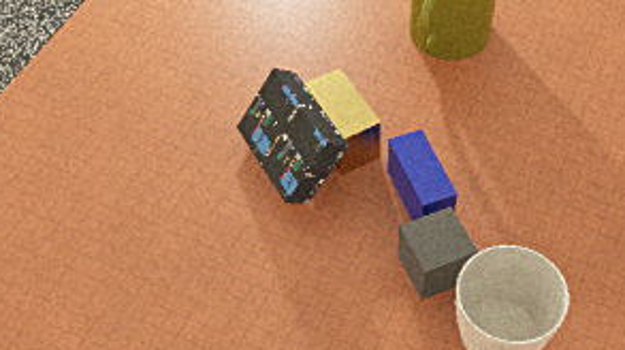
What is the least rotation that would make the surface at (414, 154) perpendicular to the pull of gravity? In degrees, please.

0

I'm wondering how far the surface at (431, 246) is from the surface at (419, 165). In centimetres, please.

8.8

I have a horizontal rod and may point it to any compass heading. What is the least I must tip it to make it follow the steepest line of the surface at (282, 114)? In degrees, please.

51

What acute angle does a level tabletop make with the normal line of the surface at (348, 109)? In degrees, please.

90

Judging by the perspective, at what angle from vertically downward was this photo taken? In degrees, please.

37

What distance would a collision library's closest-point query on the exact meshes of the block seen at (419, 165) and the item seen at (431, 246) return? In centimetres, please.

1.0

